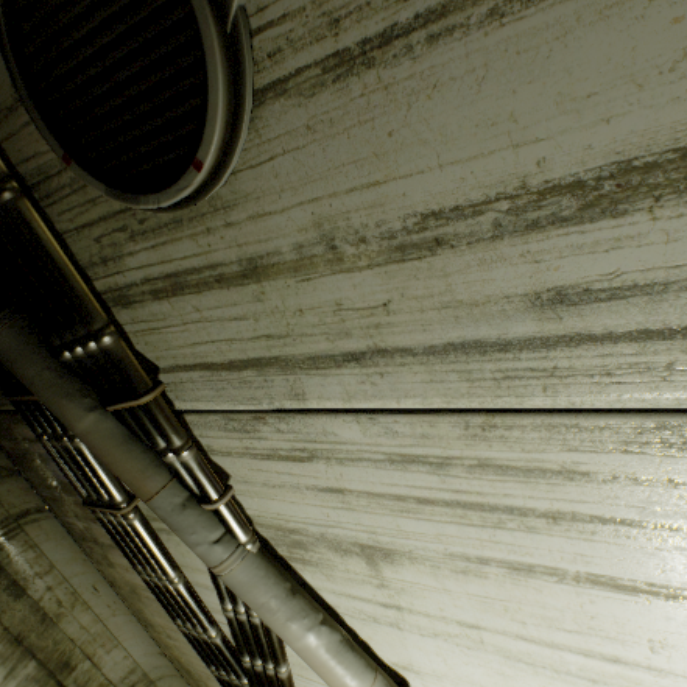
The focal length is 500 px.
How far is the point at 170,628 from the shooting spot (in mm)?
3939

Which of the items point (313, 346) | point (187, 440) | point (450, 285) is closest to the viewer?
point (450, 285)

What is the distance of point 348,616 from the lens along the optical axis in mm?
2531

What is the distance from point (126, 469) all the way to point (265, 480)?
0.64 m

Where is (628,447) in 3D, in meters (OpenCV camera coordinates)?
(0.77, 0.29, 1.40)

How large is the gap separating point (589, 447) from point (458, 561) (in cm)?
78

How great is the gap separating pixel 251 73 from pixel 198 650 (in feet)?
12.9

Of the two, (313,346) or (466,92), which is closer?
(466,92)

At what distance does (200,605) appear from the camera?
321 centimetres

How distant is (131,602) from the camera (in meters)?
4.01

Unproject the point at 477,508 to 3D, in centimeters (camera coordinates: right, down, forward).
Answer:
(47, 59, 175)

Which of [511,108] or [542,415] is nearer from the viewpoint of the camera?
[511,108]

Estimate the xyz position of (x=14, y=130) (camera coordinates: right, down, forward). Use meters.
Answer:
(-1.16, -0.74, 1.75)

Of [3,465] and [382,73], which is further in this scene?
[3,465]

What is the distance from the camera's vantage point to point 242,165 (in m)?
1.46

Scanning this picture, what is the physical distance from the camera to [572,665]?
1969 mm

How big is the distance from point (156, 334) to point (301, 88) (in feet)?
3.72

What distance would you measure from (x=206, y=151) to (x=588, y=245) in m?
0.98

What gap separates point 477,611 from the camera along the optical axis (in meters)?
2.05

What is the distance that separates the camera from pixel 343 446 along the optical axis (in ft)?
6.14

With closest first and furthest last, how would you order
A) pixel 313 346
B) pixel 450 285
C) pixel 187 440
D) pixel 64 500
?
pixel 450 285 → pixel 313 346 → pixel 187 440 → pixel 64 500

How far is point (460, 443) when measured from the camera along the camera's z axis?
5.36ft

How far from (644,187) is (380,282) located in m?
0.63
